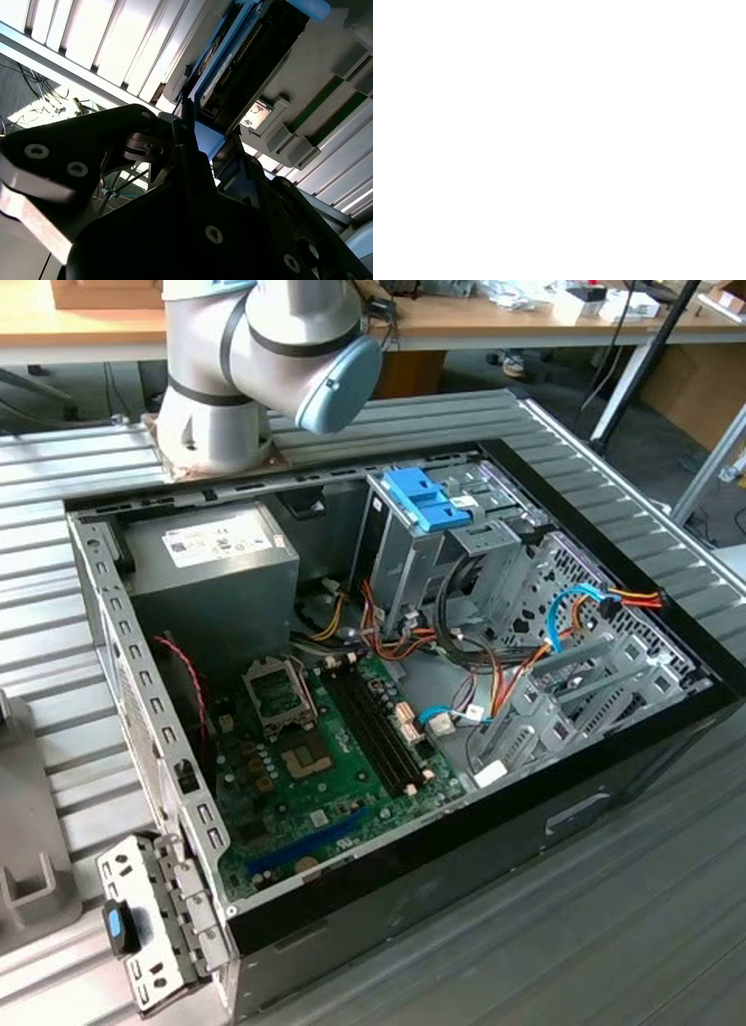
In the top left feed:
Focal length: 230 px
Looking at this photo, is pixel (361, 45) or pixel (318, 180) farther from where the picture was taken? pixel (318, 180)
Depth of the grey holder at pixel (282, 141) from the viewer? 27.2cm
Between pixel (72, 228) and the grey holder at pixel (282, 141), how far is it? 25.7cm
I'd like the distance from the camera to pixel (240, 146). 12.7cm
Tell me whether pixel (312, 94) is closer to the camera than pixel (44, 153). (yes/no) no
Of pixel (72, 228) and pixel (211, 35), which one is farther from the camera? pixel (211, 35)
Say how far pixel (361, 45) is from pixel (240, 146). 20.3cm
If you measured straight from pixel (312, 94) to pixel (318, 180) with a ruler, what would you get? 14.1cm
